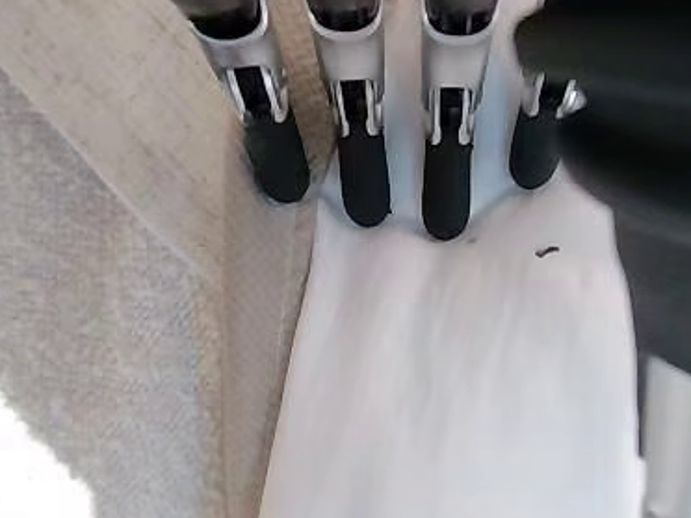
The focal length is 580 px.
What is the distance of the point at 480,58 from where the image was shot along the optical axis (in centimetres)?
13.3

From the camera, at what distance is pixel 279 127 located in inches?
5.83

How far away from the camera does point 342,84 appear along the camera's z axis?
14.2 centimetres

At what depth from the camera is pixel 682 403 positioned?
0.072 meters

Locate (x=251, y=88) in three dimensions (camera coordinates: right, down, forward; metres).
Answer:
(-0.021, -0.038, 0.135)

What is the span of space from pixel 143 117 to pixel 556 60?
13.5 cm

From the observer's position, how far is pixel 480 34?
0.127 meters

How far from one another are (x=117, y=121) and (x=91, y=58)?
18mm

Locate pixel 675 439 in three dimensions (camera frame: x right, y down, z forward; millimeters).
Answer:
(45, 24, 75)

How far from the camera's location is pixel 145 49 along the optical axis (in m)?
0.170

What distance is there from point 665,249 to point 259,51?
3.70 inches

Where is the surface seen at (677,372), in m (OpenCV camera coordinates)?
(0.042, 0.014, 0.071)

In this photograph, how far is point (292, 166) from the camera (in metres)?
0.161

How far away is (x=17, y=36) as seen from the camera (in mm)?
171

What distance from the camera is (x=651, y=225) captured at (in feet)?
0.203
